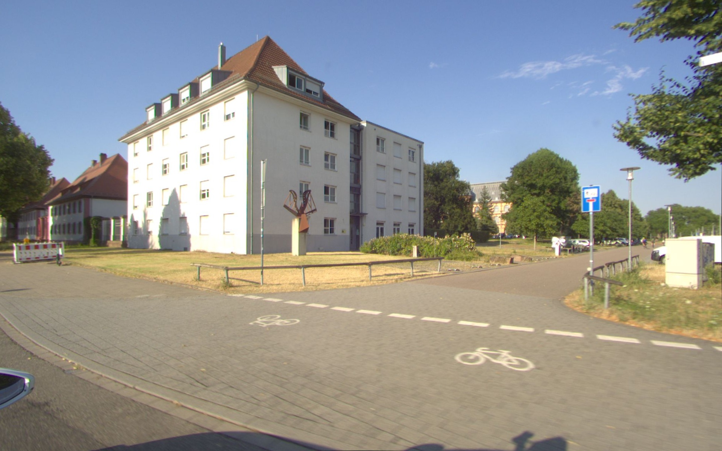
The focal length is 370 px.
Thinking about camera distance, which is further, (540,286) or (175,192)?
(175,192)

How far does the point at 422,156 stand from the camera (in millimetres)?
43331

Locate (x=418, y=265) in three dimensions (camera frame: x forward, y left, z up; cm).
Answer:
(2080, -323, -180)

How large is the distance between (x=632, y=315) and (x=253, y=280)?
10.2 metres

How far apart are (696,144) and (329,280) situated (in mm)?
10444

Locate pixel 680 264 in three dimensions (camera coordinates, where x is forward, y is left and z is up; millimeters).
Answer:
(10845, -9383, -899)

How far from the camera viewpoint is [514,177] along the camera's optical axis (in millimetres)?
73609

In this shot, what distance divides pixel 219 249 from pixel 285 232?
520cm

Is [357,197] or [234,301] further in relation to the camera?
[357,197]

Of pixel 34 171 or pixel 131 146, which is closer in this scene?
pixel 34 171

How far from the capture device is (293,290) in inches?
420

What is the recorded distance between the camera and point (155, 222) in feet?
118

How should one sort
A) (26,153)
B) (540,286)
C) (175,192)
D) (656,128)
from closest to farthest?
(656,128), (540,286), (26,153), (175,192)

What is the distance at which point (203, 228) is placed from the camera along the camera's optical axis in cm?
2995

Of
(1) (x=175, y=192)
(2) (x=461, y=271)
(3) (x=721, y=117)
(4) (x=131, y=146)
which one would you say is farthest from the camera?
(4) (x=131, y=146)

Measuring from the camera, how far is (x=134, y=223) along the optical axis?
39878 millimetres

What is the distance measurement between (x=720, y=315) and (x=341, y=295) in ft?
25.6

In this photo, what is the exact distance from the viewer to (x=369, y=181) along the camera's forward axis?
1410 inches

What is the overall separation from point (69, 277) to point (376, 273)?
11752 millimetres

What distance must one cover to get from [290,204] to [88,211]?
4089cm

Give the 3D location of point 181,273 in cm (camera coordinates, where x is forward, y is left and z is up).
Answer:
(1410, 688, -151)

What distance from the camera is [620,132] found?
9305 millimetres

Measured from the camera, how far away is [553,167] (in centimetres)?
6967
